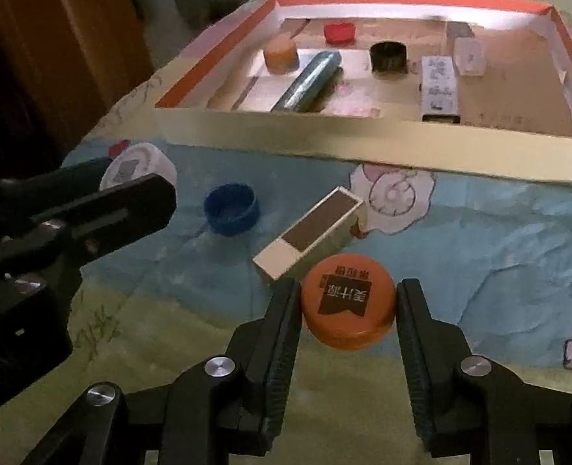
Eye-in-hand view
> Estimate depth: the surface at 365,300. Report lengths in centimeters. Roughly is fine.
12 cm
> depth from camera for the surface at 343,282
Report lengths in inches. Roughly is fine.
5 in
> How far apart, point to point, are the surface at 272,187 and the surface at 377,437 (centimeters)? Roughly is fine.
15 cm
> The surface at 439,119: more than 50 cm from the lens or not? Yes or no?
no
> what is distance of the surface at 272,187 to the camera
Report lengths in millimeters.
234 mm
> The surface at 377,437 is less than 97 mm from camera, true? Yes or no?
no
